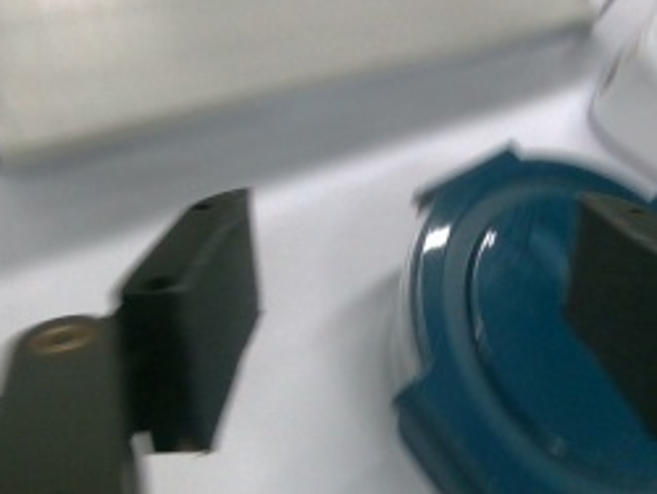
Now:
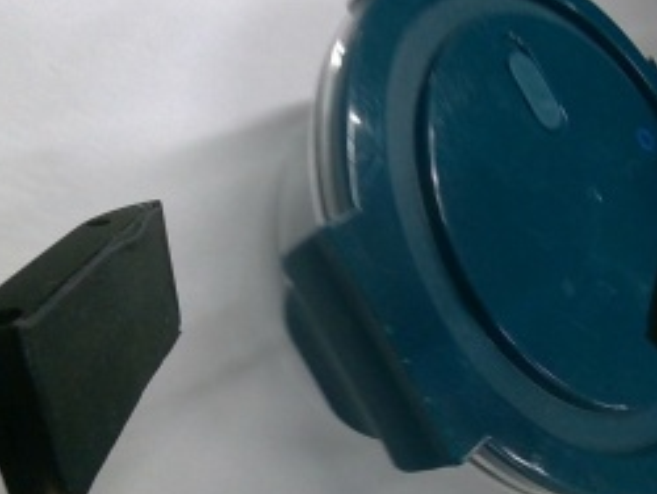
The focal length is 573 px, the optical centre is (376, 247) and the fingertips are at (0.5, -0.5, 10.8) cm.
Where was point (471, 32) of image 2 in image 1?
[501, 222]
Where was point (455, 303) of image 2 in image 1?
[506, 417]
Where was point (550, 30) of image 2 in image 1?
[565, 204]
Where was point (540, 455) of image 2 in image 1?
out of view
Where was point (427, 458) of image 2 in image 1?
out of view
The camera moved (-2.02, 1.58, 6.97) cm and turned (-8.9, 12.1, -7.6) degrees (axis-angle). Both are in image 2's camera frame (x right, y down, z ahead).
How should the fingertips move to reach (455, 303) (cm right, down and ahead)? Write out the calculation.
In image 1: (506, 417)
Lens distortion: small
With the camera's turn undone = (506, 417) rotated by (8.9, -12.1, 7.6) degrees = (364, 328)
Disparity in x = 364 - 455 = -91 px
Pixels from centre = 364 - 376 = -12 px
Depth = (focal length * move right - pixels from centre * move ahead) / disparity = (573 * (-2.02) - (-12) * 6.97) / (-91) = (-1157.46 - (-83.64)) / (-91) = -1073.82 / (-91) = 11.8 cm
Right of the camera = (x - centre x) * depth / focal length = (455 - 376) * 11.8 / 573 = 1.6 cm
Down from the camera = (y - centre y) * depth / focal length = (303 - 247) * 11.8 / 573 = 1.2 cm
From the fingertips = (right, down, depth) - fingertips = (1.6, 1.2, 11.8) - (0.5, -0.5, 10.8) = (1.1, 1.7, 1.0) cm
Would closing now pinch that exact spot? no
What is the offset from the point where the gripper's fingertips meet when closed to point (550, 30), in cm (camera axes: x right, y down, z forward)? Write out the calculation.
In image 1: (565, 204)
Lens distortion: small
With the camera's turn undone = (565, 204) rotated by (8.9, -12.1, 7.6) degrees = (450, 134)
Disparity in y = 134 - 30 = 104 px
Pixels from centre = 134 - 247 = -113 px
Depth = (focal length * move down - pixels from centre * move ahead) / disparity = (573 * 1.58 - (-113) * 6.97) / 104 = (905.34 - (-787.61)) / 104 = 1692.95 / 104 = 16.3 cm
Right of the camera = (x - centre x) * depth / focal length = (550 - 376) * 16.3 / 573 = 4.9 cm
Down from the camera = (y - centre y) * depth / focal length = (30 - 247) * 16.3 / 573 = -6.2 cm
From the fingertips = (right, down, depth) - fingertips = (4.9, -6.2, 16.3) - (0.5, -0.5, 10.8) = (4.4, -5.7, 5.5) cm
Would closing now pinch that exact spot? no
